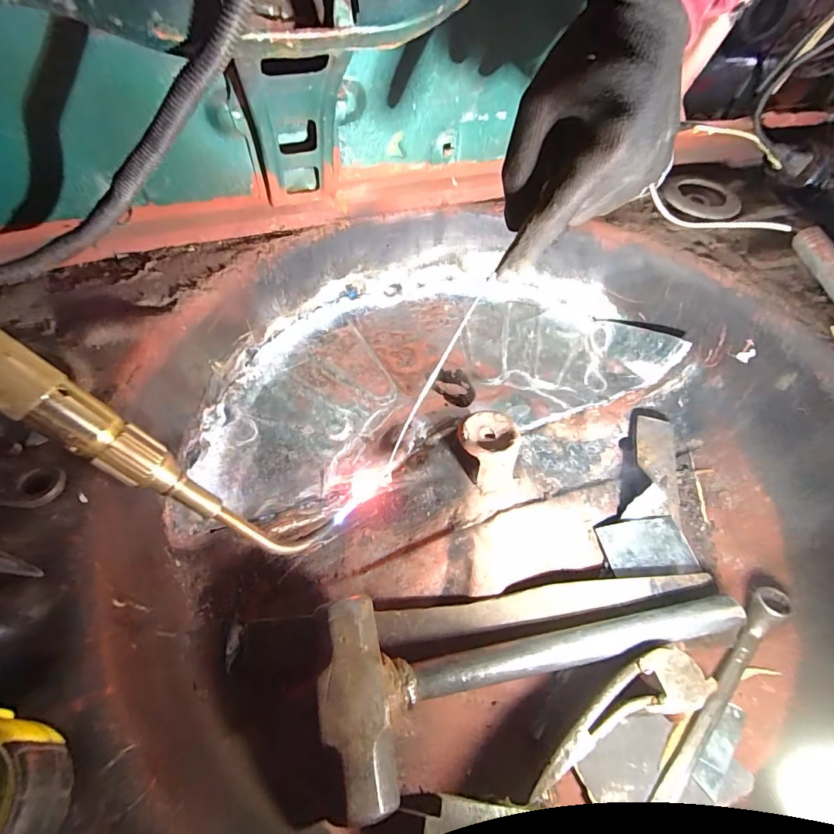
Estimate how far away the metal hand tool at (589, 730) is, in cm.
30.3
